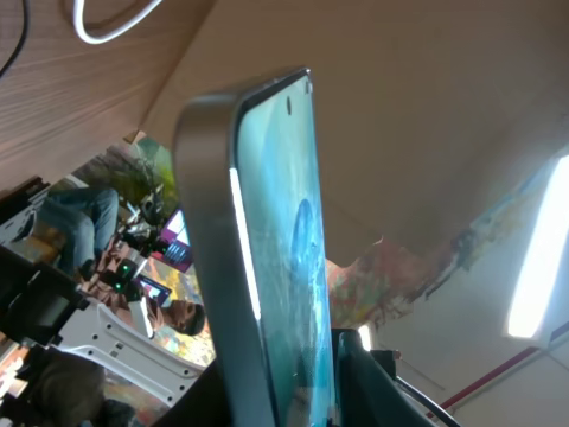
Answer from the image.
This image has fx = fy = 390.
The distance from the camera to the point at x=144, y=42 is 583 mm.
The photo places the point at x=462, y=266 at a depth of 2444 mm.
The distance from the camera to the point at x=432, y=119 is 839 mm.
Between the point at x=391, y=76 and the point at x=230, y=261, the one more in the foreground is the point at x=230, y=261.
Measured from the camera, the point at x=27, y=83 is 385 mm away.
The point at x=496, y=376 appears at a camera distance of 2011 mm.
